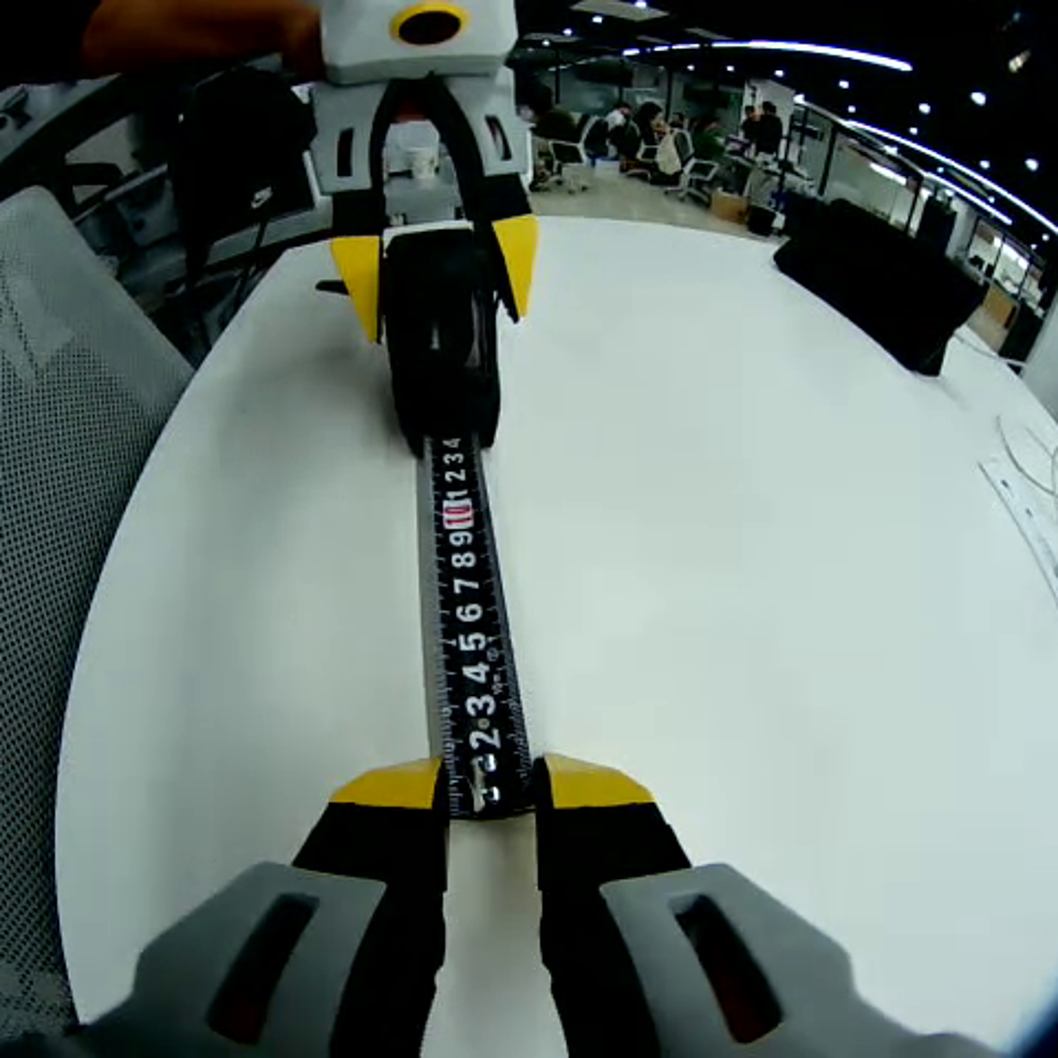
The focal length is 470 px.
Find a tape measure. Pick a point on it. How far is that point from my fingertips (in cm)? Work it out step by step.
Where the fingertips would meet: at (492, 756), depth ≈ 12.5 cm
Tape measure: at (472, 651), depth ≈ 13.7 cm
Forward = object depth - fingertip depth = 13.7 - 12.5 = 1.2 cm
Right of the fingertips ≈ -0.6 cm
Down from the fingertips ≈ -2.9 cm
Distance = √(forward² + right² + down²) = √(1.2² + (-0.6)² + (-2.9)²) = 3.2 cm
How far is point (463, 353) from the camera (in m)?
0.17
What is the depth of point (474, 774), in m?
0.11
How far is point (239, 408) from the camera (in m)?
0.23
